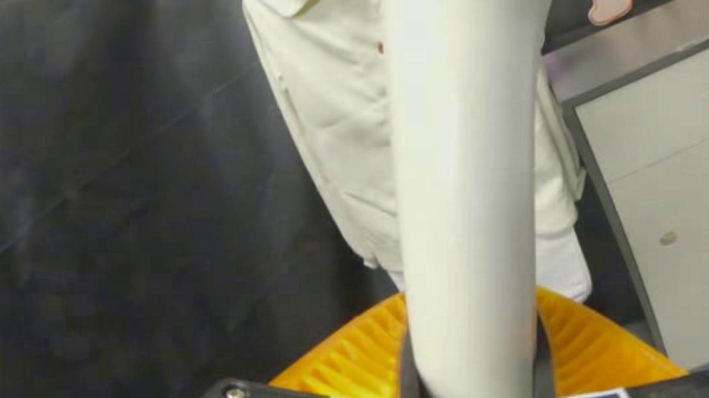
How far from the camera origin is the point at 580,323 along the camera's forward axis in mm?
105

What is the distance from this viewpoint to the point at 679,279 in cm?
59.1

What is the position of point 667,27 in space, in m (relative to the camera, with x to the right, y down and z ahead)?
(0.491, -0.302, 0.504)

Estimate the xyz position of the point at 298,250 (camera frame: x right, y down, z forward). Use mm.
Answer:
(-119, 123, 889)

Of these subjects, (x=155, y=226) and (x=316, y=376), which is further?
(x=155, y=226)

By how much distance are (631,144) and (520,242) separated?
0.522m

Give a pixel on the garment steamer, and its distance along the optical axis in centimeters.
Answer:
(468,147), 8.6 centimeters

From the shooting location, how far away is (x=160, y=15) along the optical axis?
0.789 meters

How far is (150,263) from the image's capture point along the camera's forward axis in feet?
2.367

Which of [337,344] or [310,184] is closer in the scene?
[337,344]

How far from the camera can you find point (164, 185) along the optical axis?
0.765 m

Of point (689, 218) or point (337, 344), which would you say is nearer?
point (337, 344)

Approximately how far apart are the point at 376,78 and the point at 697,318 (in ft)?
2.601

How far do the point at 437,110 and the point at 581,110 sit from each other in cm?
49.0

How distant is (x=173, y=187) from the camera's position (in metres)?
0.775

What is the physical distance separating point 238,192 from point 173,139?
6.76 inches

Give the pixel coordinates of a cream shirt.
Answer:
(330, 81)

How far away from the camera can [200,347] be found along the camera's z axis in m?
0.740

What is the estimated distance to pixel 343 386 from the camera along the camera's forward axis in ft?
0.321
